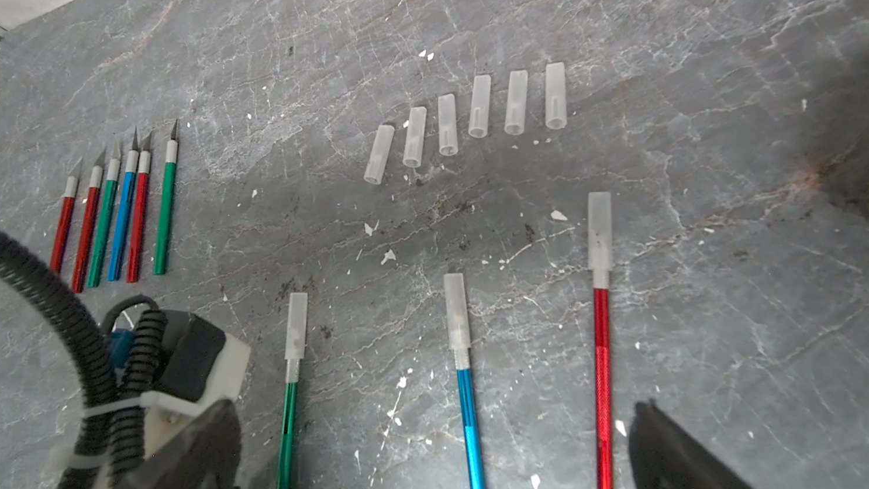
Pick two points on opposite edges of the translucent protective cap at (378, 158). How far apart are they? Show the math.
Real size ~ 4.2 cm
Opposite edges: (371, 183), (388, 124)
Apparent size = sqrt((388 - 371)**2 + (183 - 124)**2) = 61 px
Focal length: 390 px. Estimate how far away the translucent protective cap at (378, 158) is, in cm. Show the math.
Depth = focal length * real size / apparent size = 390 * 4.2 / 61 = 26.9 cm
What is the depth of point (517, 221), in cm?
23.7
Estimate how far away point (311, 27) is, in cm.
34.1
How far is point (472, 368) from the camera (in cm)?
22.5
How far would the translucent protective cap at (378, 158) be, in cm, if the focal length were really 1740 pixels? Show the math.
Depth = focal length * real size / apparent size = 1740 * 4.2 / 61 = 119.8 cm
